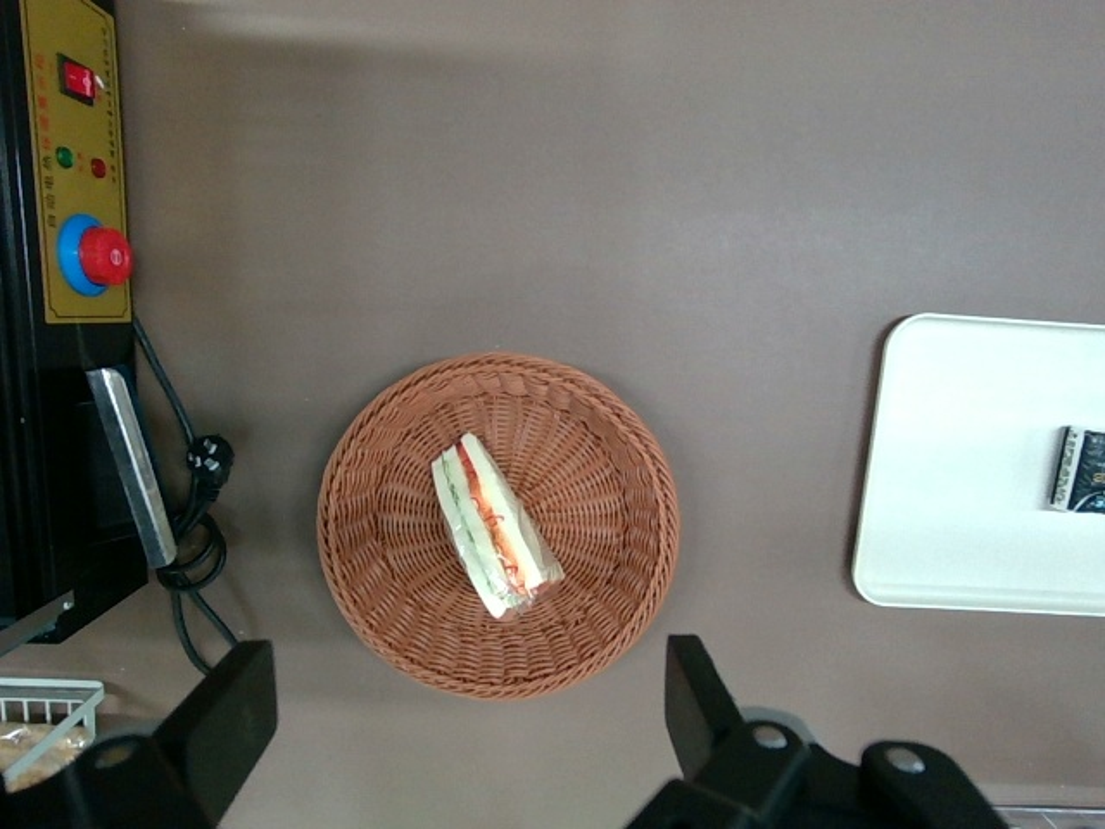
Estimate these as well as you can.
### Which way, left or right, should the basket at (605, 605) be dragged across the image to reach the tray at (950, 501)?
right

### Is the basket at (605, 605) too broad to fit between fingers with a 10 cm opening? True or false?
true

